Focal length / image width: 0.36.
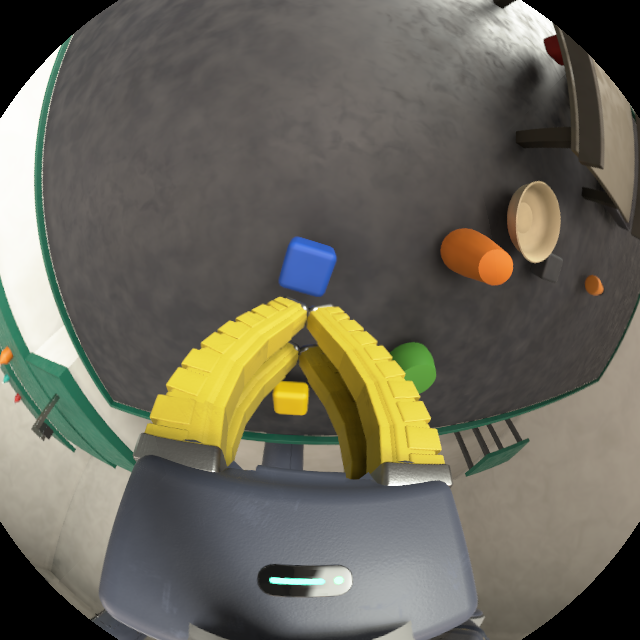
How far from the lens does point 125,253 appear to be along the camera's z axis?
0.896 ft

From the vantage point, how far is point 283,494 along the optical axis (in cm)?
4.1

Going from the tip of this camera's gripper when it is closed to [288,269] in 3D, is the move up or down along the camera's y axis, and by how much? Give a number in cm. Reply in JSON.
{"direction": "up", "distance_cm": 6.2}

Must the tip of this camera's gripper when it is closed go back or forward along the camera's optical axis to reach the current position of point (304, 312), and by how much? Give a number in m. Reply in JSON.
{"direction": "back", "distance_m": 0.019}

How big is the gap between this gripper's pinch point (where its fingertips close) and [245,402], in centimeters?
6.1

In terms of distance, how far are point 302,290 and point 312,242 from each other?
0.187 feet

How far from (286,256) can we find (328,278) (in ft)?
0.17

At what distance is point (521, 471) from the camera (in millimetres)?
1876

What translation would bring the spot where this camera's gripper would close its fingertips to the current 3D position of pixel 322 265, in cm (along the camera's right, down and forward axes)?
(1.4, -6.6, 9.0)

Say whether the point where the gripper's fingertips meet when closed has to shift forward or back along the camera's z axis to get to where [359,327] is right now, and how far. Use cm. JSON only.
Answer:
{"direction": "back", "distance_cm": 2.6}

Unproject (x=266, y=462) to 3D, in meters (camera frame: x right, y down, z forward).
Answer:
(-0.181, 0.481, 0.651)

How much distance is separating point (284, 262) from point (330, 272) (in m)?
0.05

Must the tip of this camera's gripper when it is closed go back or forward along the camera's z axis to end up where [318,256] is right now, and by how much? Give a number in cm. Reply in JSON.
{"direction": "forward", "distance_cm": 8.5}

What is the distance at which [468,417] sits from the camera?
525 millimetres

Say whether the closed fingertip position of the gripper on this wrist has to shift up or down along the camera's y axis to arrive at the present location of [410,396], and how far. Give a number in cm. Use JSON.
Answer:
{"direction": "down", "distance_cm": 2.2}

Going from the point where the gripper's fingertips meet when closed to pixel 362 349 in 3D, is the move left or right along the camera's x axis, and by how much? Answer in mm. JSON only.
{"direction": "right", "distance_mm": 31}

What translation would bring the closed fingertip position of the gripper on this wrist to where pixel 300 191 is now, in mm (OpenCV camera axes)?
(-13, -168, 105)

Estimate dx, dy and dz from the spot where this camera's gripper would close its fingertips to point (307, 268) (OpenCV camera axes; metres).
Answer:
(-0.002, -0.063, 0.092)

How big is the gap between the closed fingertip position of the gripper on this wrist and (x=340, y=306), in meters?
0.20

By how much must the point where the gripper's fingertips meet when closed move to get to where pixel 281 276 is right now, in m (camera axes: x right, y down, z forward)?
(-0.031, -0.056, 0.098)
